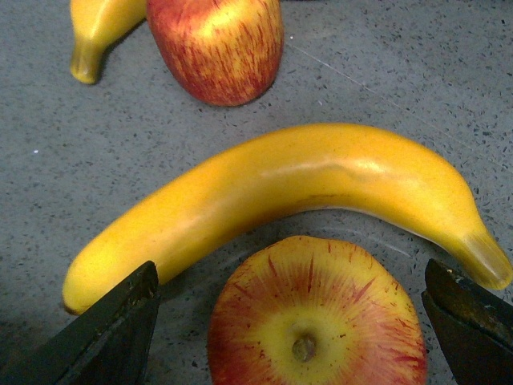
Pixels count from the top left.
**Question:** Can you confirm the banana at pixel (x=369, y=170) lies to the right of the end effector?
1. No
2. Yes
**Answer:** 2

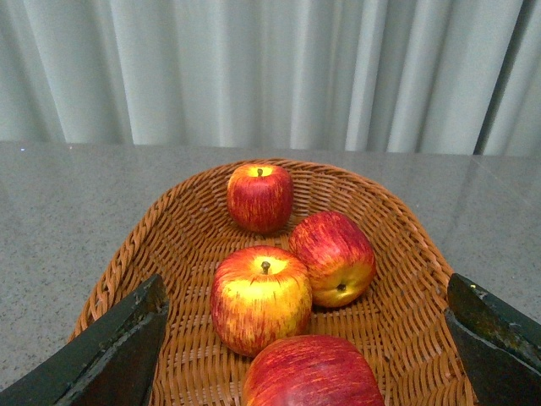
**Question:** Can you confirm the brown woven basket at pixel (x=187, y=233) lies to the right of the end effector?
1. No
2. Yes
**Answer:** 1

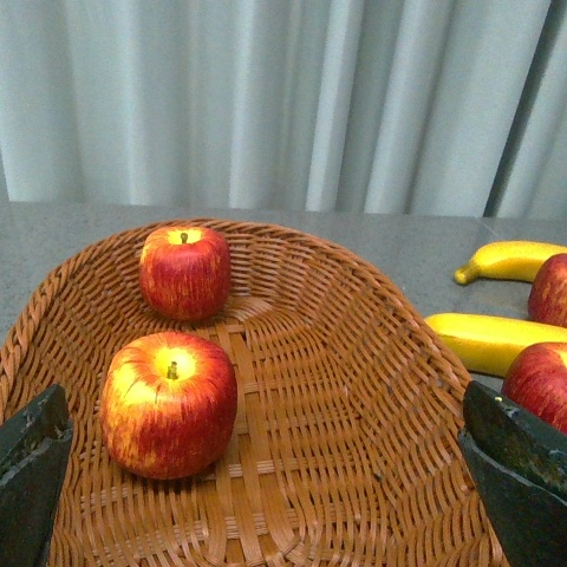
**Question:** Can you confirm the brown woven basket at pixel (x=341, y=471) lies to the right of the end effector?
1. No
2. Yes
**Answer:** 2

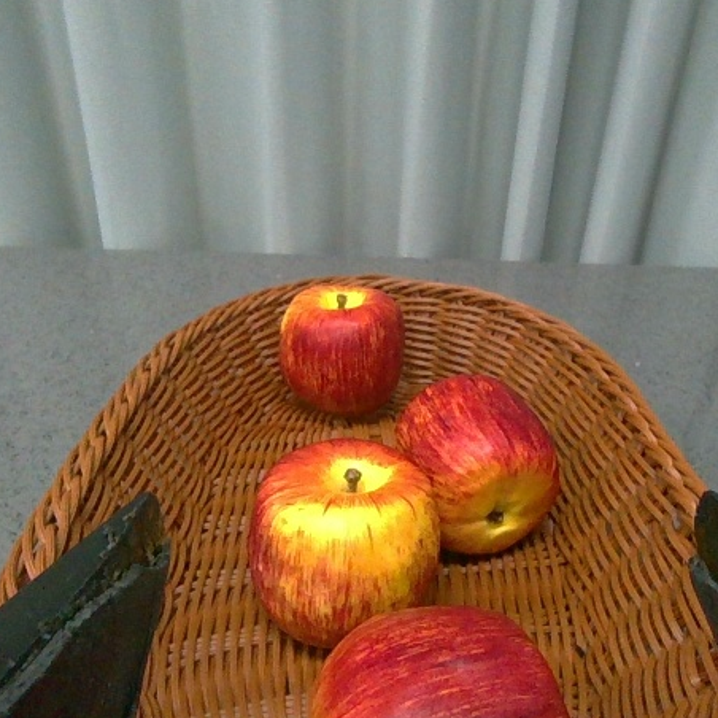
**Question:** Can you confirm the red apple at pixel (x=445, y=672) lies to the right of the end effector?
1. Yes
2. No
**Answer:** 1

